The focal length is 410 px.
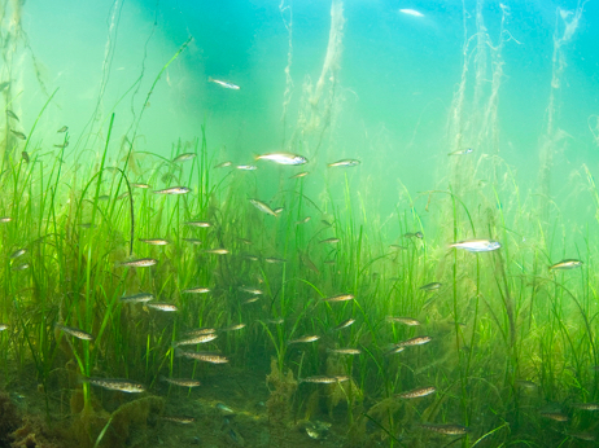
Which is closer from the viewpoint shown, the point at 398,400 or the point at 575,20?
the point at 398,400

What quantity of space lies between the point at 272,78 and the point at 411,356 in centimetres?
4100

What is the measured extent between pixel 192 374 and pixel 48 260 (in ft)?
6.12

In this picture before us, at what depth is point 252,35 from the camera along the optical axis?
30.3 m

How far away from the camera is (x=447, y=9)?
24.1m

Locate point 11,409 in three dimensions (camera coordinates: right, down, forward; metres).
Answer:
(-1.94, 1.25, 2.58)

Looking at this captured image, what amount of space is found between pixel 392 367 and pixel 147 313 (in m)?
2.82

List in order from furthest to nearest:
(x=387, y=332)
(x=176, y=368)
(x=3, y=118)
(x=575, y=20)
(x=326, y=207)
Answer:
(x=575, y=20), (x=3, y=118), (x=326, y=207), (x=387, y=332), (x=176, y=368)

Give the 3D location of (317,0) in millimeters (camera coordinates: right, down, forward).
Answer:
(972, -13157, 24836)

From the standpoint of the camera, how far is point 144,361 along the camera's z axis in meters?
3.80

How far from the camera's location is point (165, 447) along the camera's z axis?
122 inches

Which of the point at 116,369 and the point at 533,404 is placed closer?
the point at 116,369

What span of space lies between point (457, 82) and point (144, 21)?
85.7ft

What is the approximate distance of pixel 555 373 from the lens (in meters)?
4.84

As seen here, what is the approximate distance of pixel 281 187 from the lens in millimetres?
7187

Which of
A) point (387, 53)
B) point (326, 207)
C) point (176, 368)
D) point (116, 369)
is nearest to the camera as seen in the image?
point (116, 369)

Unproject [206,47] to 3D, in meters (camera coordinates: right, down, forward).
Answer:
(-7.22, -13.63, 31.83)

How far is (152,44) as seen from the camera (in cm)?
3540

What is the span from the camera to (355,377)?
4.75 meters

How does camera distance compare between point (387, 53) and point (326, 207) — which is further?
point (387, 53)

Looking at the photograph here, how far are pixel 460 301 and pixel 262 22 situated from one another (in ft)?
88.8

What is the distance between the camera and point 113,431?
278 cm

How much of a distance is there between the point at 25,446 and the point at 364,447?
2515mm
